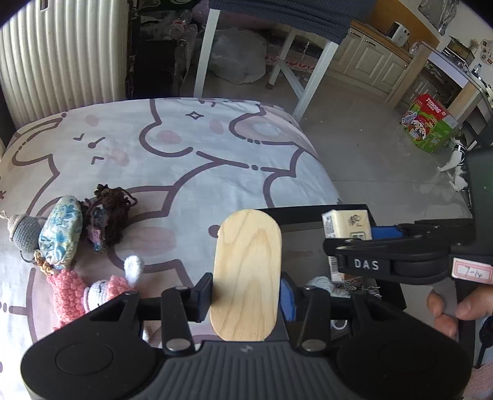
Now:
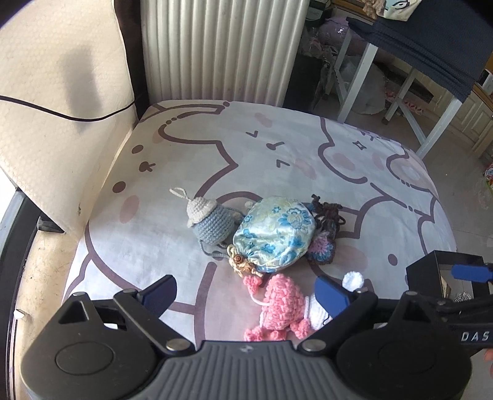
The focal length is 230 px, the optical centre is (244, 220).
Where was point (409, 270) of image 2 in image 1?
hidden
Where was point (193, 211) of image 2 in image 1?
[9, 227]
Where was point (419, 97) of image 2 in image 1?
[308, 55]
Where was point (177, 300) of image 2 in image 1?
[16, 305]
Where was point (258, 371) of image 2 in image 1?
on the gripper
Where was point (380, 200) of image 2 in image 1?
[206, 168]
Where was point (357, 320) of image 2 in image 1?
on the gripper
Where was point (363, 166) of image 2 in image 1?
[193, 136]
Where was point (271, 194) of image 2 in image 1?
[80, 192]
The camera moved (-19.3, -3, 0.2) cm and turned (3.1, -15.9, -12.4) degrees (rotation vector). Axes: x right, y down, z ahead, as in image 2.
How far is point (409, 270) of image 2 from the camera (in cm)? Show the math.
Match in image 1: hidden, so can't triangulate
Estimated depth ≈ 28.8 cm
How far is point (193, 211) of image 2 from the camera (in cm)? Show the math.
Match in image 1: (9, 227)
Lens distortion: too large to triangulate
Estimated depth ≈ 26.3 cm
